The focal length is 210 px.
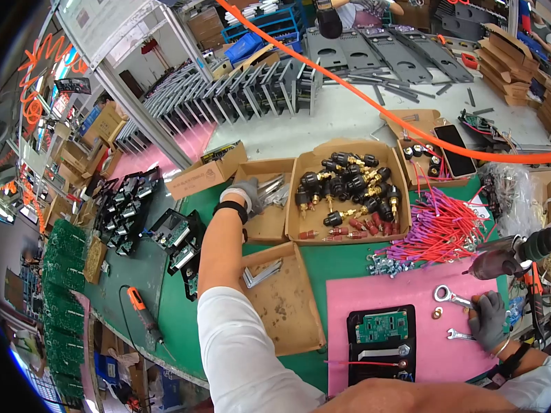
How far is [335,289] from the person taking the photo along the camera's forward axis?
0.389 m

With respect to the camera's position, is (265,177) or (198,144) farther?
(198,144)

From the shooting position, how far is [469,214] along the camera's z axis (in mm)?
310

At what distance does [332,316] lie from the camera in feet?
1.197

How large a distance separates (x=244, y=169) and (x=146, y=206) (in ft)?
1.502

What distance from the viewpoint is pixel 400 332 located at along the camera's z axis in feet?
0.884

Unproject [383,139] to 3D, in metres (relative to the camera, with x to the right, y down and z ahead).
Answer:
(0.302, -0.191, 0.522)

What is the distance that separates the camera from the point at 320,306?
386 mm

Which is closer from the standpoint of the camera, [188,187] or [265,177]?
[188,187]

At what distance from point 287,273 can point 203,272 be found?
0.675 feet

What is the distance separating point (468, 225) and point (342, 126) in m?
0.466

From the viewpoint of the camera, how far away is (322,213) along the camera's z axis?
1.564ft

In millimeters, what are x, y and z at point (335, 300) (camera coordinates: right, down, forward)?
(114, 187, 378)

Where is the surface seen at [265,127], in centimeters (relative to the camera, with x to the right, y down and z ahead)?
(-4.0, -28.1, 72.3)

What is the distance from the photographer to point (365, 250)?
40.3 centimetres

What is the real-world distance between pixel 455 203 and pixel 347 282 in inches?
11.57

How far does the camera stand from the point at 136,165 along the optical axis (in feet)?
3.633

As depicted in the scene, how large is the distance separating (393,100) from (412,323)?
68.7 centimetres

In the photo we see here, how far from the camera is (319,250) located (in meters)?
0.442

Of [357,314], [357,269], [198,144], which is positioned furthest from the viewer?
[198,144]

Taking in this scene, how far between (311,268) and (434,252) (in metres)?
0.263

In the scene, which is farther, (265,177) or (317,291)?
(265,177)

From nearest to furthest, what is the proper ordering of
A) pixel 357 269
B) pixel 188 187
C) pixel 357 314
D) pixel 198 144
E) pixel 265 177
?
pixel 357 314
pixel 357 269
pixel 188 187
pixel 265 177
pixel 198 144
